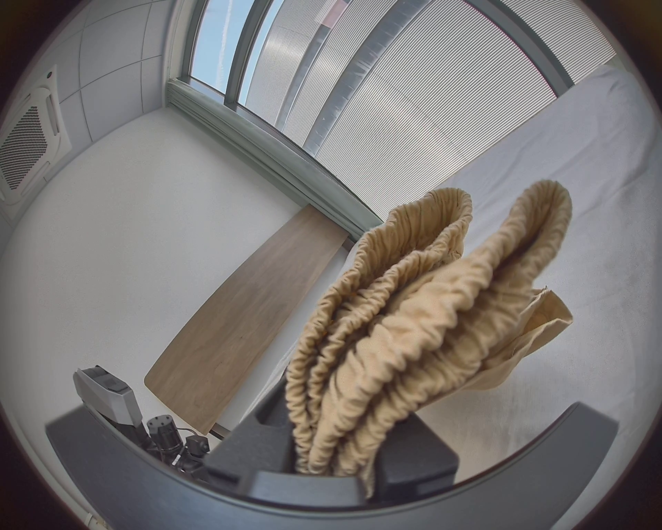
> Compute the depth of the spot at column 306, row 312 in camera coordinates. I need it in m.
1.001
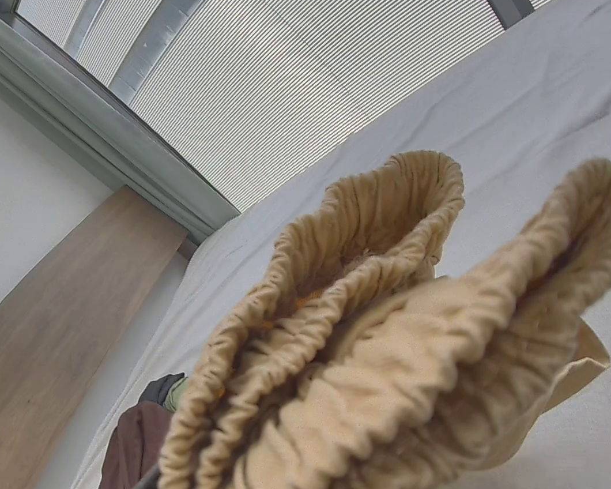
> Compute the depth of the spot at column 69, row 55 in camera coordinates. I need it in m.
1.000
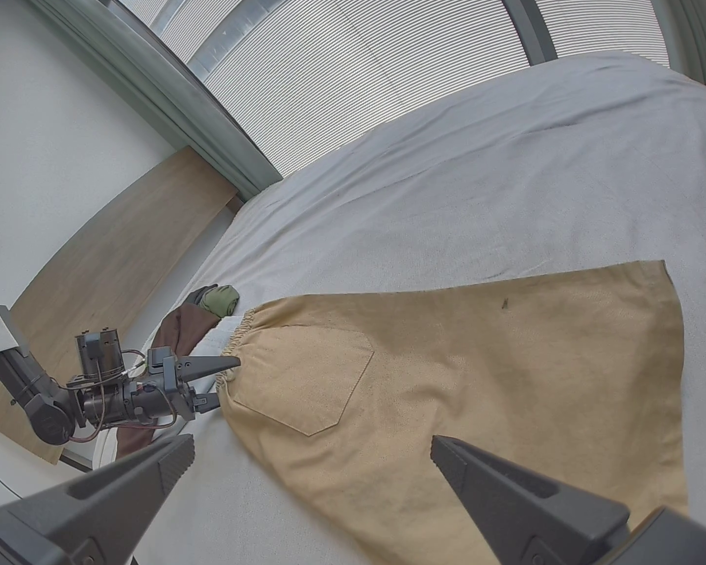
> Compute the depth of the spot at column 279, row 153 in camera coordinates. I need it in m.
1.260
